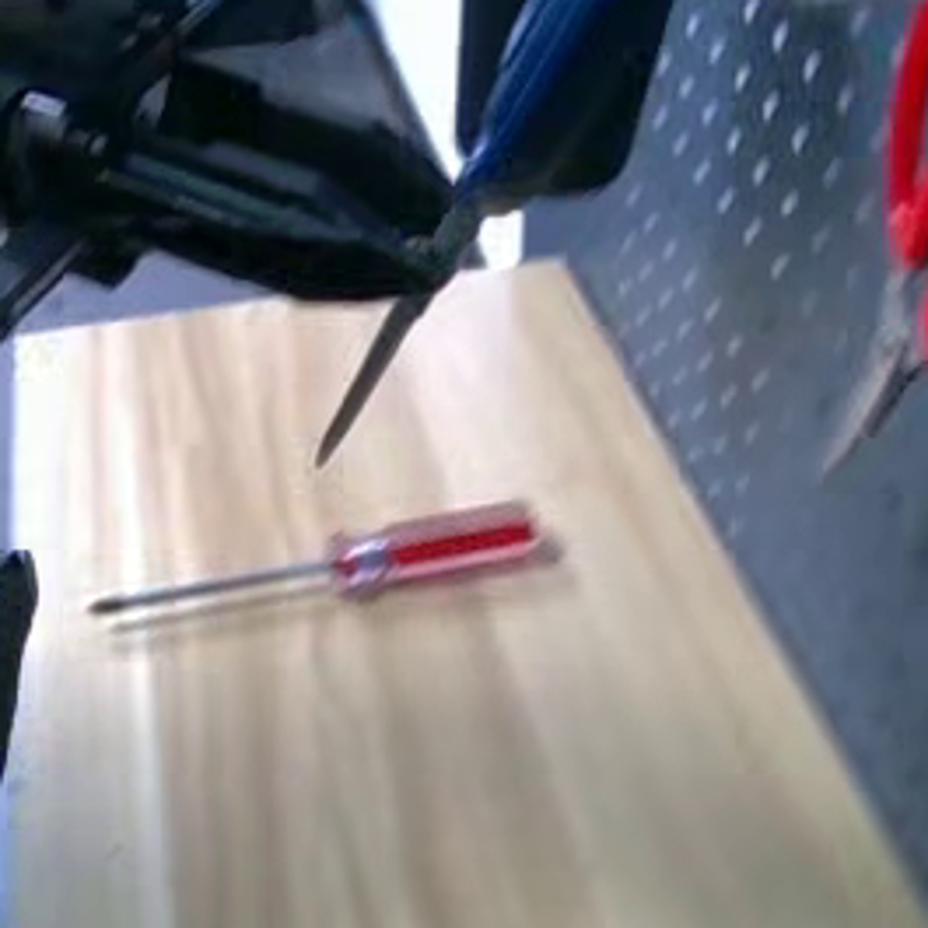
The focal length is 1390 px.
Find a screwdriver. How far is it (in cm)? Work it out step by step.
Position in the image: (488, 537)
Edge pixels: (98, 615), (541, 527)
Apparent size = √((541 − 98)² + (615 − 527)²) = 452 px
Physical size ≈ 18.3 cm
Distance from the camera = focal length × physical size / apparent size = 1390 × 18.3 / 452 = 56.3 cm
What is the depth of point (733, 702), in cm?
50.0
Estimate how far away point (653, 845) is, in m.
0.456
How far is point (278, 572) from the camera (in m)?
0.563
